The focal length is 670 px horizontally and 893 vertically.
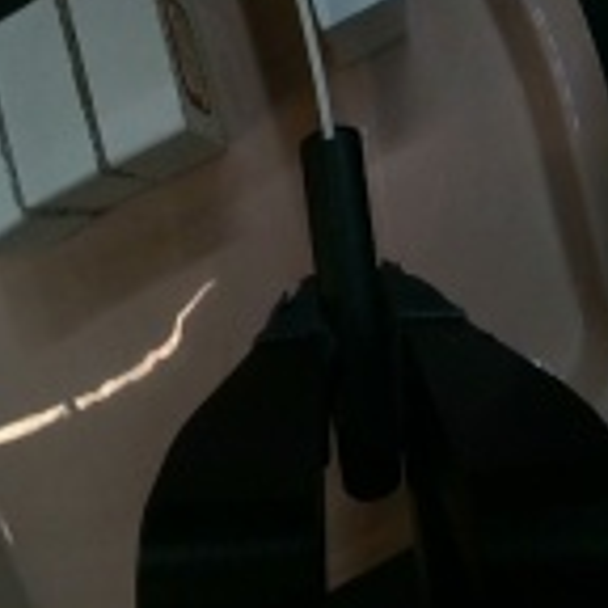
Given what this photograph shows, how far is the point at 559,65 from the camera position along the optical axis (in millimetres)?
177

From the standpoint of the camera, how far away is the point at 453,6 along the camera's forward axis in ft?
0.627

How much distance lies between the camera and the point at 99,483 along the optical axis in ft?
0.732

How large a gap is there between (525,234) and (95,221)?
0.433ft

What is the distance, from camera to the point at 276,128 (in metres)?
0.204

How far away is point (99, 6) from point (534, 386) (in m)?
0.127

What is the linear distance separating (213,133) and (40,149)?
0.151 ft

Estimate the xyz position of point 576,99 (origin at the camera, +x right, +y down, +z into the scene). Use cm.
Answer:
(7.5, -4.2, 17.7)

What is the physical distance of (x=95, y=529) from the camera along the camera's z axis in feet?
0.736

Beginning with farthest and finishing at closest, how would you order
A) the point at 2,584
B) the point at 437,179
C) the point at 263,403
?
the point at 2,584 > the point at 437,179 > the point at 263,403

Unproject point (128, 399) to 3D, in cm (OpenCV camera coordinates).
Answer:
(-5.7, 2.3, 21.9)

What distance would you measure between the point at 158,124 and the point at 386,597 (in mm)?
125

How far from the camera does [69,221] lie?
0.193 metres

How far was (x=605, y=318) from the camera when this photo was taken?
182 millimetres

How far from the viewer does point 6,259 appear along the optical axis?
226mm

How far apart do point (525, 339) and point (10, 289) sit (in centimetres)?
16.7

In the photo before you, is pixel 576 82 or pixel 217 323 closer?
pixel 576 82

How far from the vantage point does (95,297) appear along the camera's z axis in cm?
22.0

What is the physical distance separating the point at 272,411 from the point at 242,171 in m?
0.125

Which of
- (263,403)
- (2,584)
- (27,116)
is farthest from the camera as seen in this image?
(2,584)

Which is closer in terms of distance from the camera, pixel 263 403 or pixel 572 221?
pixel 263 403

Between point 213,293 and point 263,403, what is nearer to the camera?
point 263,403

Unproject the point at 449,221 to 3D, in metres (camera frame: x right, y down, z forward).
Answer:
(0.043, -0.018, 0.195)
